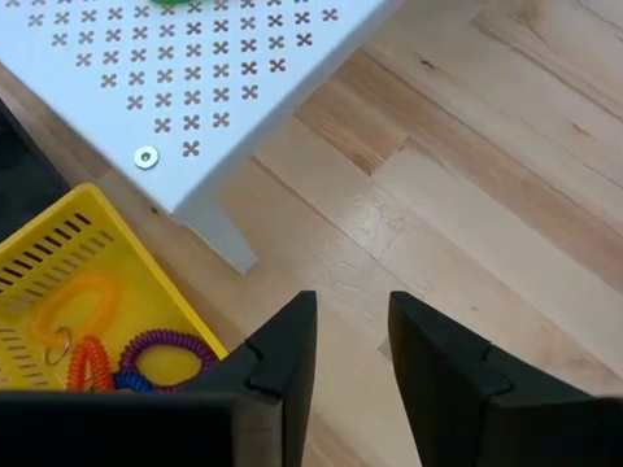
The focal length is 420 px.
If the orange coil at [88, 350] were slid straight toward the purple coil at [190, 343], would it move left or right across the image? right
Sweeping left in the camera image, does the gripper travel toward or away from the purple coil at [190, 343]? toward
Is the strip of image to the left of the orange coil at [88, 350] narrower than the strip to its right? yes
